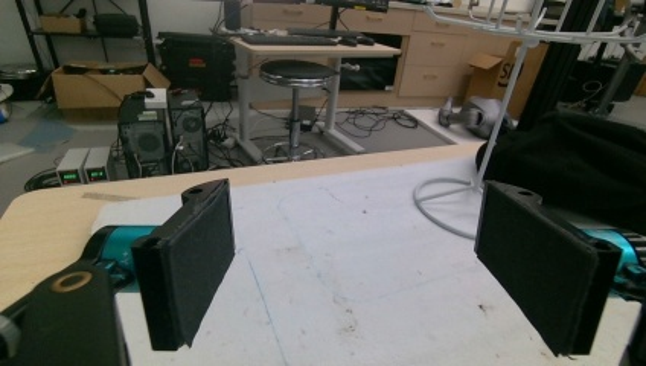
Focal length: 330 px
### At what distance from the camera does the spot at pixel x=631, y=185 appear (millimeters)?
Roughly 385 mm from the viewpoint.

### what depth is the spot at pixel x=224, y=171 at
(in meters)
Somewhere near 0.465 m.

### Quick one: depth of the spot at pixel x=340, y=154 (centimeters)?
That's 204.4 cm.

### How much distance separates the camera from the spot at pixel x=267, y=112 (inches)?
About 104.4 in from the camera.

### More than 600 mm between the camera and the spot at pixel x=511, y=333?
No

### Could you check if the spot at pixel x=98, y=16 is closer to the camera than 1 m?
No

